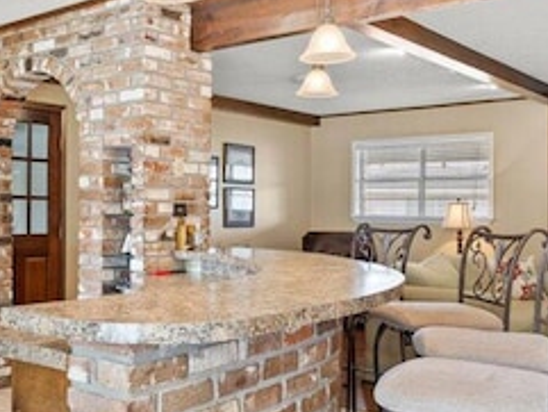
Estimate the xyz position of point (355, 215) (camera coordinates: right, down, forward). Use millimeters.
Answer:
(957, 115, 9082)

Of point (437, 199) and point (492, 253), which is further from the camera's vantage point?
point (437, 199)

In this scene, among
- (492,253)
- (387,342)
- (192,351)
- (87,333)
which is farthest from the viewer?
(492,253)

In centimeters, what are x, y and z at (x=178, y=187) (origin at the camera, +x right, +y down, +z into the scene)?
(-54, -10, 386)

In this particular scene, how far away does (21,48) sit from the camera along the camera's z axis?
436 centimetres

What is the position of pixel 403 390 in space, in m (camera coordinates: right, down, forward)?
(0.33, 0.49, 1.95)

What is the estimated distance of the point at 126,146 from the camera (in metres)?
3.77

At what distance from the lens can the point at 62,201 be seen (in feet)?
18.5

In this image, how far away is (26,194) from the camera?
5.40 metres

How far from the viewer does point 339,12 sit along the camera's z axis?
3600 millimetres

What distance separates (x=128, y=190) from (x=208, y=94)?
0.75 m

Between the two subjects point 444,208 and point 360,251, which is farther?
point 444,208

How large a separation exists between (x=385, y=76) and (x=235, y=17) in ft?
9.84

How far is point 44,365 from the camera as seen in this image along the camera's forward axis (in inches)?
69.9

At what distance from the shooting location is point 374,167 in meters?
9.03

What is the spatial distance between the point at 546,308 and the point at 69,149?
4100mm

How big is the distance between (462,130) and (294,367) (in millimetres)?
6703

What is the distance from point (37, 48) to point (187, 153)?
1.25 metres

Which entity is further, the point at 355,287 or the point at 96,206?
the point at 96,206

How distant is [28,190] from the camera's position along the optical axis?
214 inches

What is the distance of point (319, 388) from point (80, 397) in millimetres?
995

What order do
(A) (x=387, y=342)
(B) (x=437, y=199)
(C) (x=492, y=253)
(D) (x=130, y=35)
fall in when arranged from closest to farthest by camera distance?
1. (D) (x=130, y=35)
2. (A) (x=387, y=342)
3. (C) (x=492, y=253)
4. (B) (x=437, y=199)

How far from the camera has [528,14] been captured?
459 centimetres
